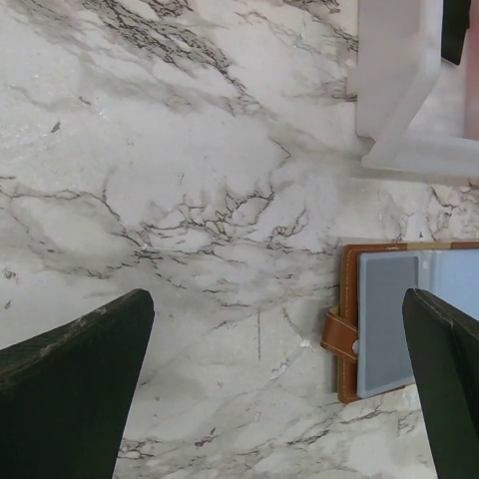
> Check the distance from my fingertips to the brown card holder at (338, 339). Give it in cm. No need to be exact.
Approximately 13 centimeters
